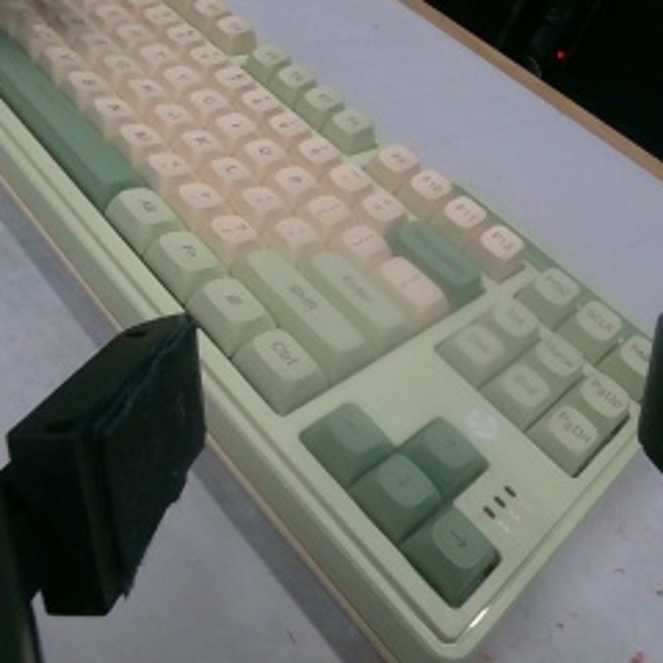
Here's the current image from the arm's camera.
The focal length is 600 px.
Turn the image a quarter turn counterclockwise. Which of the green space bar at pixel (89, 158) or the Ctrl key at pixel (280, 368) would then be further left?
the green space bar
Which of the Ctrl key at pixel (280, 368) or the green space bar at pixel (89, 158) has the larger y coordinate if y increases downward in the image?
the Ctrl key
Going sideways from the right border of the picture to the Ctrl key at pixel (280, 368), would the path cross the green space bar at pixel (89, 158)'s horizontal position?
no
If the green space bar at pixel (89, 158) should be pushed away from the Ctrl key at pixel (280, 368), do the fingers go on its right or left side in the camera image?
right
